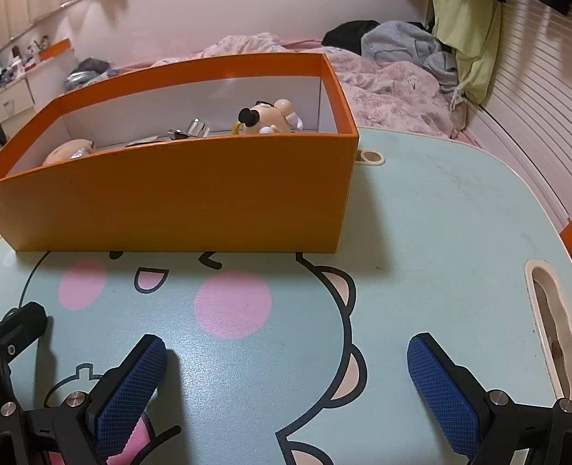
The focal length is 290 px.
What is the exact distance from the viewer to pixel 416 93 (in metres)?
0.816

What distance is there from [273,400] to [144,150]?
106mm

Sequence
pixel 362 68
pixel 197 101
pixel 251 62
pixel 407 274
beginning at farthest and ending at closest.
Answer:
pixel 362 68
pixel 197 101
pixel 251 62
pixel 407 274

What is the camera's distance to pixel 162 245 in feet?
0.454

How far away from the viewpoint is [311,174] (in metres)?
0.103

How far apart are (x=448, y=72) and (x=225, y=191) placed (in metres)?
1.081

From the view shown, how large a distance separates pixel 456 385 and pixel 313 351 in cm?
6.0

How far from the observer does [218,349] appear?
0.110 metres

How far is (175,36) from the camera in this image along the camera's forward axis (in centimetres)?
111.7

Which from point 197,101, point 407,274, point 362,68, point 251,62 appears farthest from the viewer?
point 362,68

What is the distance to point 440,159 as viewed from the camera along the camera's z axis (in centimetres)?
20.6

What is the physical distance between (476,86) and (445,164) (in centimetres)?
79.5

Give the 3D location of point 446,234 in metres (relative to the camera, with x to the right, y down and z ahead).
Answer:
(0.097, -0.001, 0.153)

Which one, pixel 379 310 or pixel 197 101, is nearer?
pixel 379 310

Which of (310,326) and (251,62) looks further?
(251,62)

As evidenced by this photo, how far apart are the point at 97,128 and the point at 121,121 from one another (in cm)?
2.9

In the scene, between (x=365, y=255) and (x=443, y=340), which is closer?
(x=443, y=340)

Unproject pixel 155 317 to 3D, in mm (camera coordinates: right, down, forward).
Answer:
(-61, 39, 119)

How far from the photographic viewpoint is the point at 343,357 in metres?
0.108

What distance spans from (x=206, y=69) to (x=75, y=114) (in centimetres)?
13.4

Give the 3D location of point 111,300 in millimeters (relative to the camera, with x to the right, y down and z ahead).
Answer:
(-91, 33, 124)

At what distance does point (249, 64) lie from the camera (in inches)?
7.02

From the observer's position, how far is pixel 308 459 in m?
0.080
